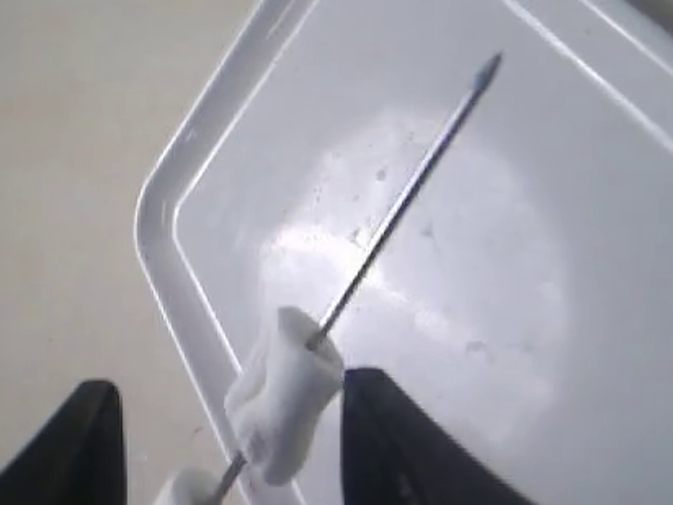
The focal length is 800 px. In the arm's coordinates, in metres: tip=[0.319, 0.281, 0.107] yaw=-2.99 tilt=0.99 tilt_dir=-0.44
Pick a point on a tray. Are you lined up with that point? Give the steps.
Tray: at (554, 301)
Spot straight below the gripper: (608, 406)
Gap right in the picture ≈ -0.012 m
Gap up in the picture ≈ 0.025 m
Picture right, in the arm's axes = (cos(yaw), sin(yaw)) = (cos(-2.99), sin(-2.99)) = (-0.989, -0.151)
Picture up, in the arm's axes = (-sin(yaw), cos(yaw)) = (0.151, -0.989)
Move = gap right × picture right + gap up × picture up = -0.012 × (-0.989, -0.151) + 0.025 × (0.151, -0.989) = (0.016, -0.023) m
New position = tip + move = (0.319, 0.281) + (0.016, -0.023) = (0.335, 0.258) m
Distance to move = √(0.016² + (-0.023)²) = 0.028 m
Lined up (within 0.02 m)? 0.028 ≥ 0.02, so no
